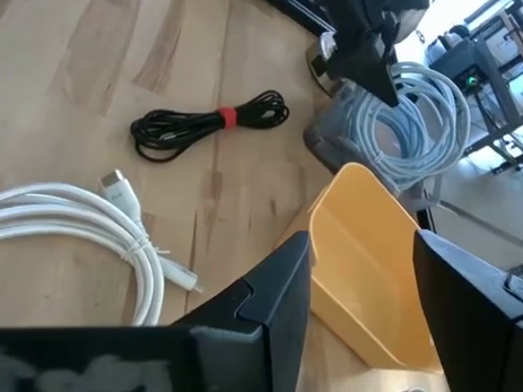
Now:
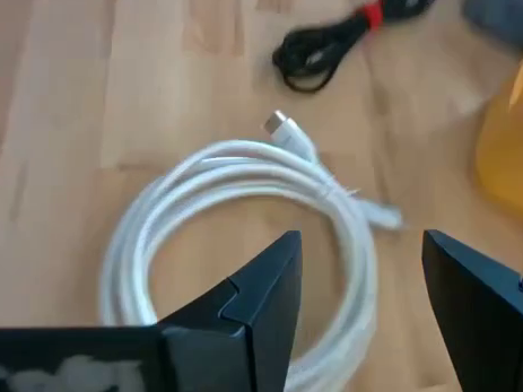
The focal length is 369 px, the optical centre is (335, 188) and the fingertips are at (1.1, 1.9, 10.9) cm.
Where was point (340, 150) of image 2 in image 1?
[165, 216]
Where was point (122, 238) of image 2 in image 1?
out of view
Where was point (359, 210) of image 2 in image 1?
[160, 267]
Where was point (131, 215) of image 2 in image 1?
out of view
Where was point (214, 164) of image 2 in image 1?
[37, 199]
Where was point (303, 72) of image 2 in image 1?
[154, 145]
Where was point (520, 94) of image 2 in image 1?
[312, 209]
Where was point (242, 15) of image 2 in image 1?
[116, 83]
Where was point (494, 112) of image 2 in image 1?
[298, 217]
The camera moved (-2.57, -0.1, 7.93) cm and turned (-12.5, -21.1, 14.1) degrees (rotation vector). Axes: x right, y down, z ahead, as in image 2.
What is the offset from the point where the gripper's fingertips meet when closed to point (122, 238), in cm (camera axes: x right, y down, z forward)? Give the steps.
Same point in image 1: out of view, so can't triangulate
Estimated depth ≈ 18.7 cm
Right of the camera = (x - centre x) · depth / focal length = (122 - 335) · 18.7 / 369 = -10.8 cm
Down from the camera = (y - centre y) · depth / focal length = (238 - 188) · 18.7 / 369 = 2.5 cm
From the fingertips = (right, down, depth) - fingertips = (-10.8, 2.5, 18.7) - (1.1, 1.9, 10.9) = (-11.9, 0.6, 7.8) cm
Would the fingertips close on that exact spot? no
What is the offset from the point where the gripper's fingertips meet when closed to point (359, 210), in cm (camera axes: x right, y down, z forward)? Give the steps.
Same point in image 1: (160, 267)
Lens distortion: small
Without the rotation = (160, 267) rotated by (12.5, 21.1, -14.1) degrees = (321, 202)
Parallax in x = 321 - 359 = -38 px
Pixels from centre = 321 - 335 = -14 px
Depth = (focal length · move right - pixels from centre · move ahead) / parallax = (369 · (-2.57) - (-14) · 7.93) / (-38) = (-948.33 - (-111.02)) / (-38) = -837.31 / (-38) = 22.0 cm
Right of the camera = (x - centre x) · depth / focal length = (359 - 335) · 22.0 / 369 = 1.4 cm
Down from the camera = (y - centre y) · depth / focal length = (210 - 188) · 22.0 / 369 = 1.3 cm
From the fingertips = (right, down, depth) - fingertips = (1.4, 1.3, 22.0) - (1.1, 1.9, 10.9) = (0.3, -0.6, 11.1) cm
Would the fingertips close on that exact spot? no
